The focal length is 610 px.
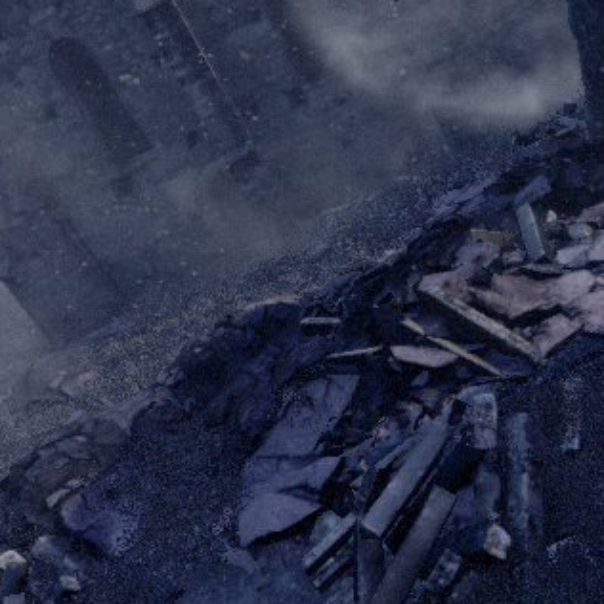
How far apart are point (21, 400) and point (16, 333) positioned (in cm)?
726

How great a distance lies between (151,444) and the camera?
7569 millimetres

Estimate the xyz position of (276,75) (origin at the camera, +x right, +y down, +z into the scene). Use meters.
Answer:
(-0.41, -4.66, 13.22)

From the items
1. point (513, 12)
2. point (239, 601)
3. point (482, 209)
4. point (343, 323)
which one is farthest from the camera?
point (513, 12)

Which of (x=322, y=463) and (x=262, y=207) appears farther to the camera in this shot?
(x=262, y=207)

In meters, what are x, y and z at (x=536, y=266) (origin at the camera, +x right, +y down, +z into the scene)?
(2.67, -0.39, 6.61)

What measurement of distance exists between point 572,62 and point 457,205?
583 centimetres

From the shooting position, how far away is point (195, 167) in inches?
544

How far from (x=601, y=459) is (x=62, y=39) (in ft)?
42.0

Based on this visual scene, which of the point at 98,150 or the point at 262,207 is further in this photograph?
the point at 98,150

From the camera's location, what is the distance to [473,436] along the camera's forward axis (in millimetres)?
4214

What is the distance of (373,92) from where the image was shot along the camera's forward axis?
13361 mm

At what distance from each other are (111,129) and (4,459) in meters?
7.26

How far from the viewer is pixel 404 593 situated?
374cm

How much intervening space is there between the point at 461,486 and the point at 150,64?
1147cm

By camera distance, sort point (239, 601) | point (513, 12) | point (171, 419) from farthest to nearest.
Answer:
point (513, 12) > point (171, 419) > point (239, 601)

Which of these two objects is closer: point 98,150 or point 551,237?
point 551,237

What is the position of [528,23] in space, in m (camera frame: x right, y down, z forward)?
(4.94, -5.95, 12.93)

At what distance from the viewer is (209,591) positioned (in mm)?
5218

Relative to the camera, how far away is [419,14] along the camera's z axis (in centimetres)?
1184

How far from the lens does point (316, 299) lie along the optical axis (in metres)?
8.93

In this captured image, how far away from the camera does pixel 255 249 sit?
1448 centimetres

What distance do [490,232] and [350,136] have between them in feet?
22.9
